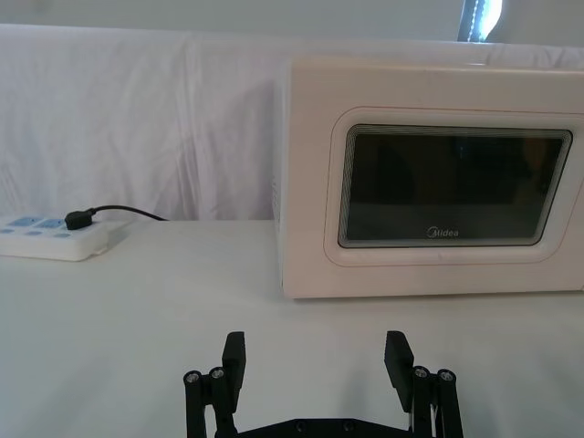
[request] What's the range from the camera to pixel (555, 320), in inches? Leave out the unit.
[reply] 15.5
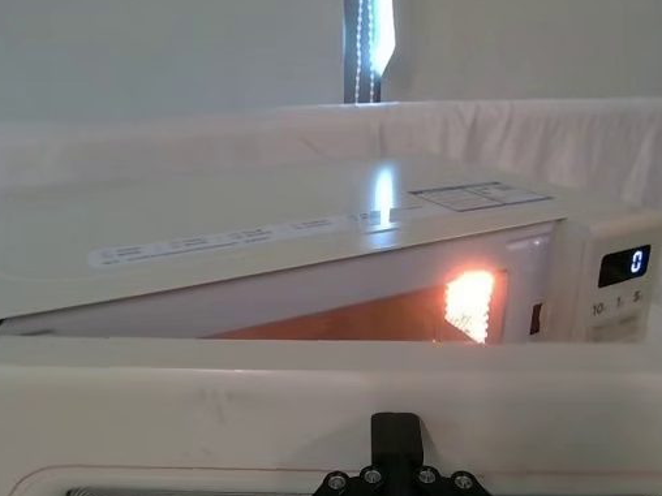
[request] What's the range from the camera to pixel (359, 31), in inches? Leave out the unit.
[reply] 31.6
